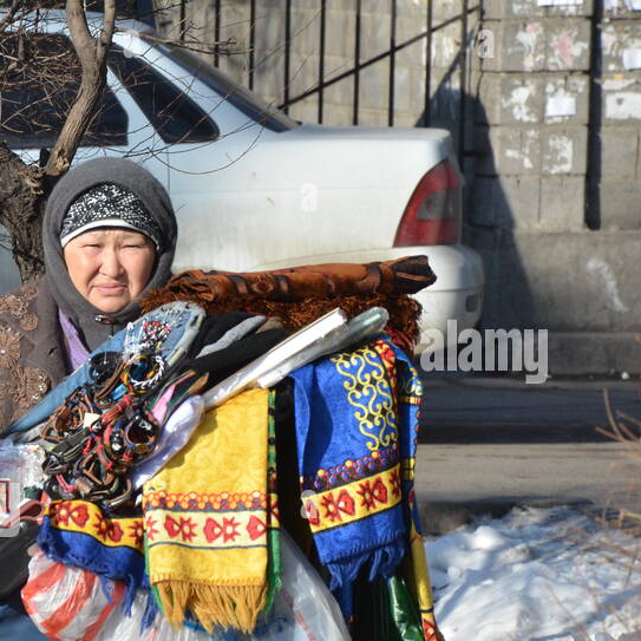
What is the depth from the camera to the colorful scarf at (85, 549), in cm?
740.2
